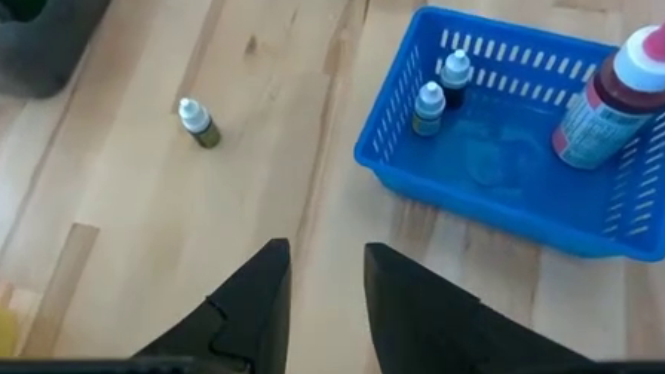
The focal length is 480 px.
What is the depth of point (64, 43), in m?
0.382
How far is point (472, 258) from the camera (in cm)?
28.8
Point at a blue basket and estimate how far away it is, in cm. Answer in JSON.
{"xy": [484, 171], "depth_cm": 30.5}
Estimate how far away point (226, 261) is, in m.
0.316
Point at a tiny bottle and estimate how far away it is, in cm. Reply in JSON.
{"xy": [198, 122], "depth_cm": 32.3}
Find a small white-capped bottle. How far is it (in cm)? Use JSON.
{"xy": [454, 70], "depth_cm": 28.8}
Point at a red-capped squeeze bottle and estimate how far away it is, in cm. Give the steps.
Pixel: (630, 91)
Opposite edges: (608, 58), (658, 110)
Apparent size = √((658 − 608)² + (110 − 58)²) = 72 px
Actual size ≈ 3.4 cm
Distance = focal length × actual size / apparent size = 480 × 3.4 / 72 = 22.7 cm
